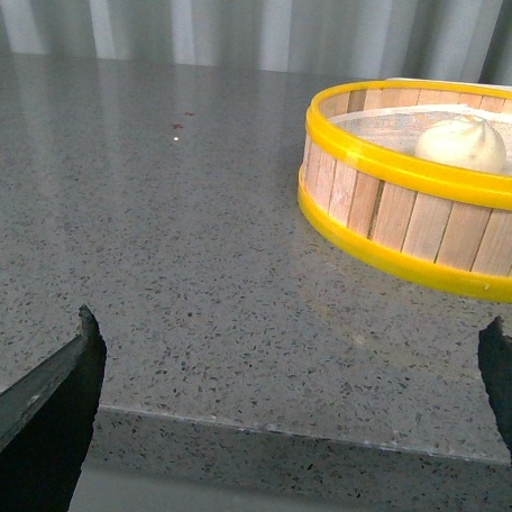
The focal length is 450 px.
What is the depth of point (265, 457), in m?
0.170
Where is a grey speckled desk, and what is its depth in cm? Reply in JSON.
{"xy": [115, 198], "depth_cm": 31.6}
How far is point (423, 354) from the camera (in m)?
0.199
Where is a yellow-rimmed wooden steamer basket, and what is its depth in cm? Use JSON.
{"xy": [428, 221], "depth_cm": 22.7}
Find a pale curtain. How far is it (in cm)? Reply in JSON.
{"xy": [227, 19], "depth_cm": 73.6}
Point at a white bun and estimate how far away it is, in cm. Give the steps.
Pixel: (462, 144)
Endpoints: (422, 133), (506, 150)
Size in pixels = √((506 − 422)² + (150 − 133)²) = 86 px
True size ≈ 5.4 cm
Depth = focal length × true size / size in pixels = 450 × 5.4 / 86 = 28.3 cm
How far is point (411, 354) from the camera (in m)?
0.198
